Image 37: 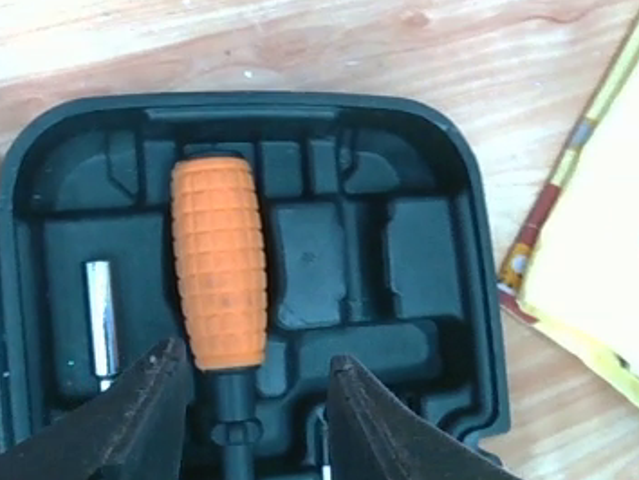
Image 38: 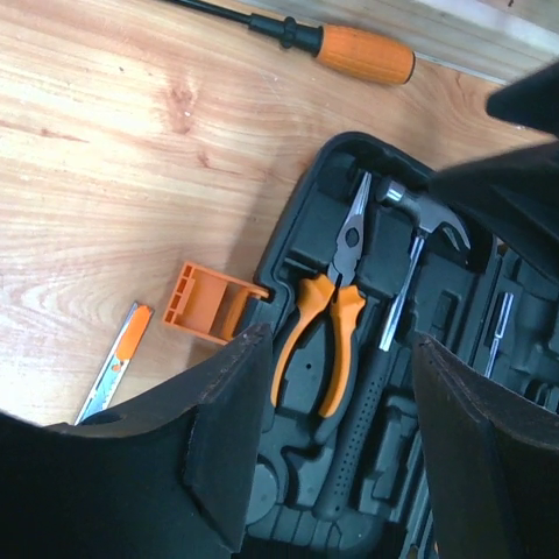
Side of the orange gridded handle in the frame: right.
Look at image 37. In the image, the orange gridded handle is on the left.
